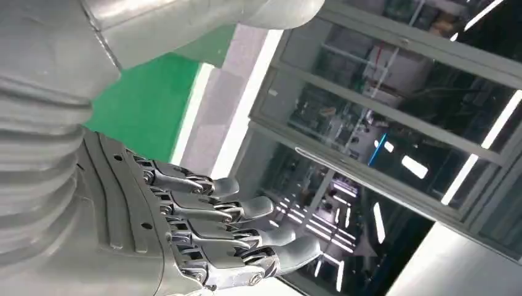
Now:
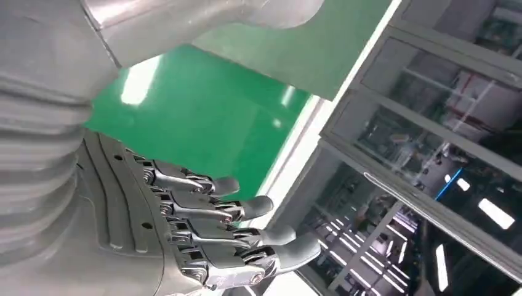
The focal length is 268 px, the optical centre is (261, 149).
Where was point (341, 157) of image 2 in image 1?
[275, 138]
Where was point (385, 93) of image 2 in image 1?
[308, 69]
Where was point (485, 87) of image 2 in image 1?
[392, 55]
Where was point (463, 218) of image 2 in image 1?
[390, 177]
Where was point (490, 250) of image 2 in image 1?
[414, 201]
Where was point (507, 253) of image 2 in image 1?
[426, 200]
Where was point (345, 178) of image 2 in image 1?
[285, 158]
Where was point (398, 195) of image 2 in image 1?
[332, 165]
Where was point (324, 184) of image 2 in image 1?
[265, 167]
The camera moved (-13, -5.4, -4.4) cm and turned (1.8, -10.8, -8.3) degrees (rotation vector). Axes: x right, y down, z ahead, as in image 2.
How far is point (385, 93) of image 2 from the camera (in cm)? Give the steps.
Match in image 1: (308, 69)
Lens distortion: small
Corrected for the turn = (308, 69) rotated by (-1.8, 10.8, 8.3) degrees = (373, 86)
Disparity in x = 373 - 385 = -12 px
Pixels from centre = 373 - 261 = 112 px
Depth = (focal length * move right - pixels from centre * move ahead) / disparity = (268 * (-13) - 112 * (-4.4)) / (-12) = (-3484 - (-492.8)) / (-12) = -2991.2 / (-12) = 249.3 cm
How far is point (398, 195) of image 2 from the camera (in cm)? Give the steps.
Match in image 1: (332, 165)
Lens distortion: small
Corrected for the turn = (332, 165) rotated by (-1.8, 10.8, 8.3) degrees = (386, 190)
Disparity in x = 386 - 398 = -12 px
Pixels from centre = 386 - 261 = 125 px
Depth = (focal length * move right - pixels from centre * move ahead) / disparity = (268 * (-13) - 125 * (-4.4)) / (-12) = (-3484 - (-550)) / (-12) = -2934 / (-12) = 244.5 cm
